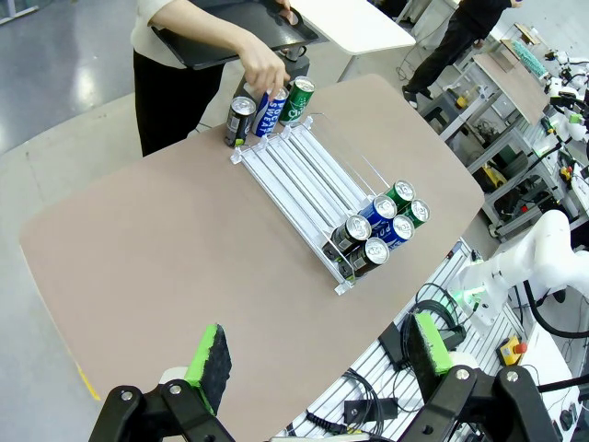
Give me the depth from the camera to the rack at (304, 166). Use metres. It's about 0.776 m away.
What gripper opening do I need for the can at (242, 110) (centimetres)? roughly 4.9 cm
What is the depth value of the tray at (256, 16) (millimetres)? About 784 mm from the camera.
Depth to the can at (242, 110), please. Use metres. Roughly 0.648 m from the viewpoint.
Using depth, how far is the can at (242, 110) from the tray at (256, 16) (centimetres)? Estimated: 36.1 cm.
